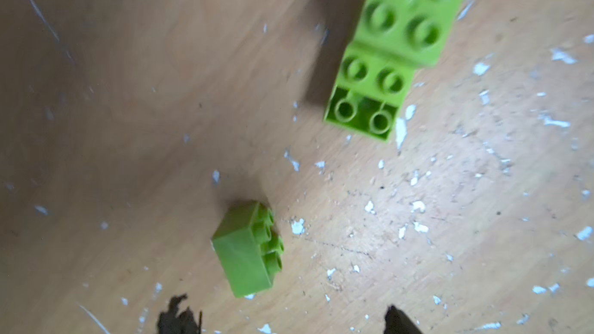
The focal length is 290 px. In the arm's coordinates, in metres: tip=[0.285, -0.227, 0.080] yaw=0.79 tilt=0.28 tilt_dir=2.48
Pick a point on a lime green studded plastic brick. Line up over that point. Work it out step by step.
Lime green studded plastic brick: at (247, 246)
Going straight down, the gripper lands at: (289, 230)
Offset right in the picture: about -0.020 m
Offset up in the picture: about 0.004 m
Picture right, in the arm's axes = (cos(yaw), sin(yaw)) = (cos(0.79), sin(0.79)) = (0.704, 0.710)
Picture up, in the arm's axes = (-sin(yaw), cos(yaw)) = (-0.710, 0.704)
Move = offset right * picture right + offset up * picture up = -0.020 * (0.704, 0.710) + 0.004 * (-0.710, 0.704) = (-0.017, -0.011) m
New position = tip + move = (0.285, -0.227) + (-0.017, -0.011) = (0.268, -0.238) m
Length of the move = sqrt((-0.017)^2 + (-0.011)^2) = 0.02025 m
Lined up already (within 0.02 m)? 0.02025 >= 0.02, so no
